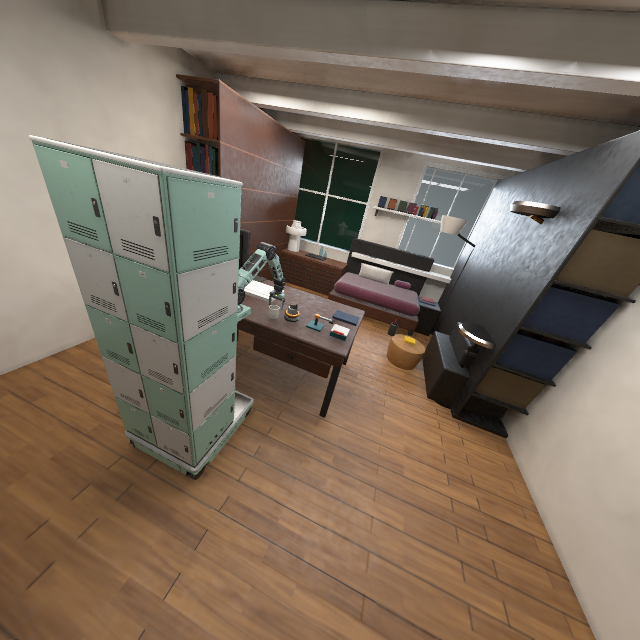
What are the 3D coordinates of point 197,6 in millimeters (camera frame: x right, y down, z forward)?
(-812, -2078, 1512)

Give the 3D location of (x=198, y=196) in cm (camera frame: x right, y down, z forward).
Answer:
(-41.9, -42.6, 78.6)

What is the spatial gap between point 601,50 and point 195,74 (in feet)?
10.873

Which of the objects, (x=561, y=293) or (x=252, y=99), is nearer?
(x=561, y=293)

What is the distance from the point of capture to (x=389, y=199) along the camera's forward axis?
4075mm

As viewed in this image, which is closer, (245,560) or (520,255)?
(245,560)

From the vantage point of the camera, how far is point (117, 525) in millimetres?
1224

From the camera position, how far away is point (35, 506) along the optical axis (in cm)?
122.5

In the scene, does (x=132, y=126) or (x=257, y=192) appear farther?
(x=257, y=192)

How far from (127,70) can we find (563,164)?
12.583 ft

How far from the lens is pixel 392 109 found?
2270 mm

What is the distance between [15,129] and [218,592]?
3.029 metres

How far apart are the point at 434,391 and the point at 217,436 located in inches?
85.56

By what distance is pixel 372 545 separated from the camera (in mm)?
1362

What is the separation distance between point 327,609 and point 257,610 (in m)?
0.338

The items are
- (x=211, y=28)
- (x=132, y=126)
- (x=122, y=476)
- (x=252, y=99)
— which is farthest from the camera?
(x=252, y=99)

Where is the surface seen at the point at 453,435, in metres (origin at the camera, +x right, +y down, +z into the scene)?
(1.285, 1.112, 2.195)

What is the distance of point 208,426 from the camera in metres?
1.358

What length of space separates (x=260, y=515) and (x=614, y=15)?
3.095 meters

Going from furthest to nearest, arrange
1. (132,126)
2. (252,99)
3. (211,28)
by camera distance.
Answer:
1. (252,99)
2. (132,126)
3. (211,28)

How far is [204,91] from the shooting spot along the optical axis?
2.314 meters

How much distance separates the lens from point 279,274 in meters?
1.756

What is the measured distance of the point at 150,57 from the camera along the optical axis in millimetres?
2057
